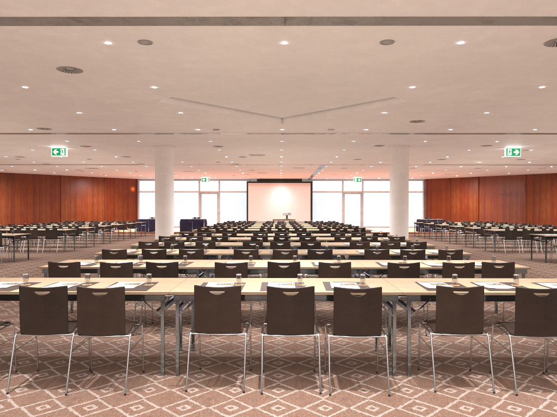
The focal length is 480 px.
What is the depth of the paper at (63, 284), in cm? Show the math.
Opposite edges: (44, 287), (82, 282)
Physical size ≈ 40.3 cm
Apparent size = √((82 − 44)² + (287 − 282)²) = 38 px
Depth = focal length × physical size ÷ apparent size = 480 × 40.3 ÷ 38 = 509.1 cm
